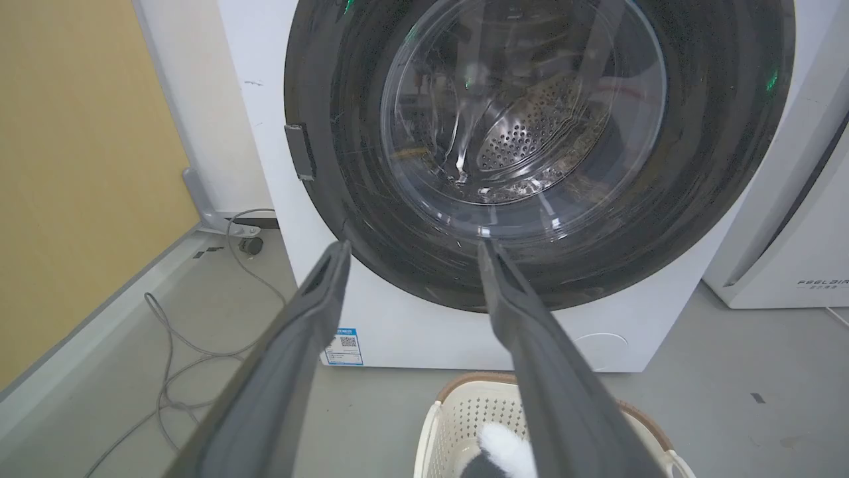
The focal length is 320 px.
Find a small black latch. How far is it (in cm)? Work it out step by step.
Location: (296, 130)
Opposite edges: (294, 124), (308, 180)
Size in the image = sqrt((308 - 294)^2 + (180 - 124)^2) = 58 px
True size ≈ 6.0 cm
Depth = focal length * true size / size in the image = 320 * 6.0 / 58 = 33.1 cm
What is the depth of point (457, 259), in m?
0.423
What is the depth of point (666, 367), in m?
0.619
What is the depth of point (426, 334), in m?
0.548
